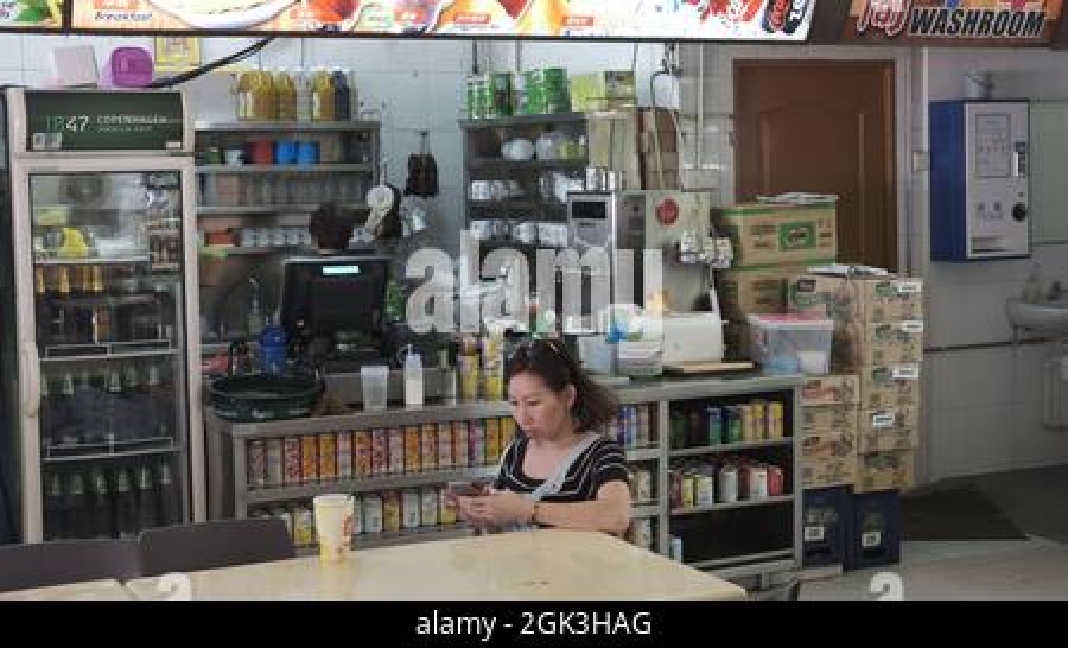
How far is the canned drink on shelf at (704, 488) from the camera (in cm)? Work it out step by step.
Edges: (704, 472), (705, 506)
Actual size ≈ 15.4 cm
Size in pixels = sqrt((705 - 704)^2 + (506 - 472)^2) = 34 px
Focal length ≈ 1550 px
Depth = focal length * actual size / size in pixels = 1550 * 15.4 / 34 = 702.1 cm
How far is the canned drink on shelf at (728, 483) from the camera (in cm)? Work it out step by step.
Edges: (728, 464), (727, 503)
Actual size ≈ 17.9 cm
Size in pixels = sqrt((728 - 727)^2 + (503 - 464)^2) = 39 px
Depth = focal length * actual size / size in pixels = 1550 * 17.9 / 39 = 711.4 cm
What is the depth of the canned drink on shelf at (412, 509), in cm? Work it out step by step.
Edges: (410, 490), (411, 528)
Actual size ≈ 15.9 cm
Size in pixels = sqrt((411 - 410)^2 + (528 - 490)^2) = 38 px
Depth = focal length * actual size / size in pixels = 1550 * 15.9 / 38 = 648.6 cm
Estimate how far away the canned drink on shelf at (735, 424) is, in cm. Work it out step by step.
Edges: (733, 405), (735, 442)
Actual size ≈ 17.0 cm
Size in pixels = sqrt((735 - 733)^2 + (442 - 405)^2) = 37 px
Depth = focal length * actual size / size in pixels = 1550 * 17.0 / 37 = 712.2 cm
